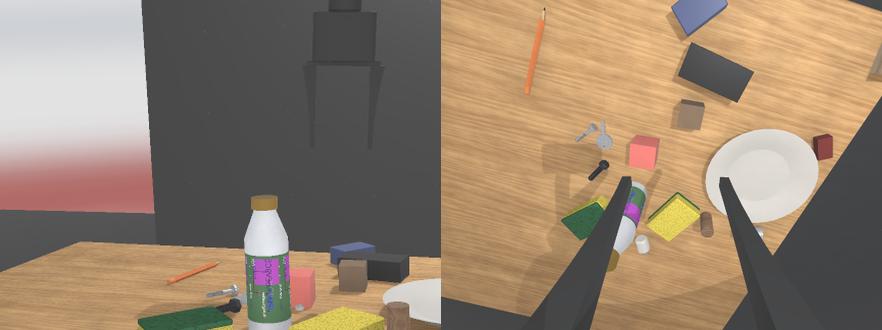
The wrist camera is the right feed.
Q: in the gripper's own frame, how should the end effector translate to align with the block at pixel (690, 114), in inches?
Right 0.8 inches, up 0.2 inches.
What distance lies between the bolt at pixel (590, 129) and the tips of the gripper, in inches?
~9.2 inches.
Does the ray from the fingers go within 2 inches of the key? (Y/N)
N.
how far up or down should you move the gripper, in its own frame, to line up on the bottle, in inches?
Down 5.4 inches.
